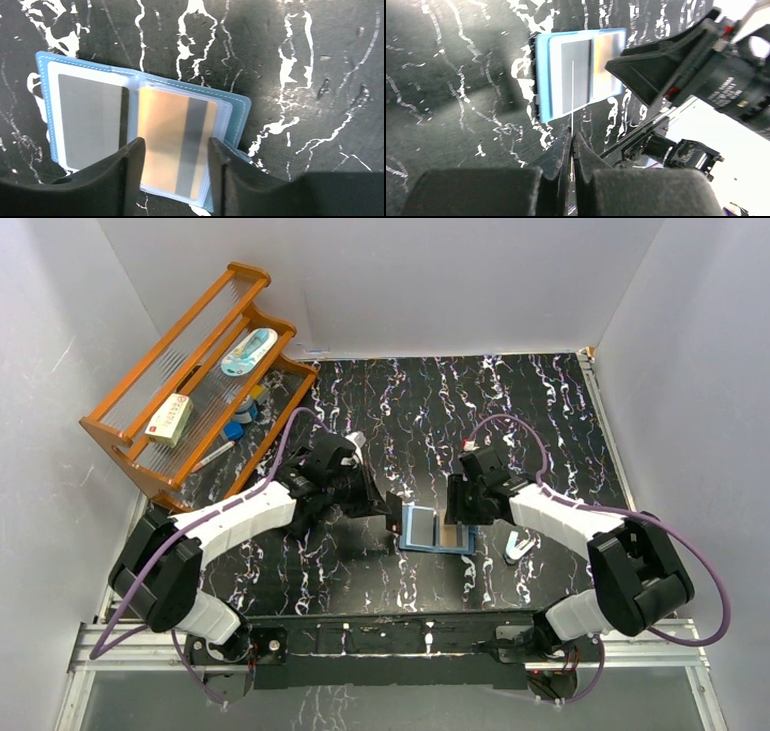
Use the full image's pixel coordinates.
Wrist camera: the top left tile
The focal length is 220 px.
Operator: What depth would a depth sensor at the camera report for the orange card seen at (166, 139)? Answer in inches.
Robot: Around 6.2 in.
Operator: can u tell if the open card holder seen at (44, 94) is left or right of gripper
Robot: That's left.
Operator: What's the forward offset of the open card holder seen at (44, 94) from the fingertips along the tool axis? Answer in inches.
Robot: Around 1.7 in to go.
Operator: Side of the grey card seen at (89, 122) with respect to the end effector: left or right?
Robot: For the grey card seen at (89, 122), it's left.
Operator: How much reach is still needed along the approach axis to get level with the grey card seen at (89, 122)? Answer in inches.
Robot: Still 1.0 in.
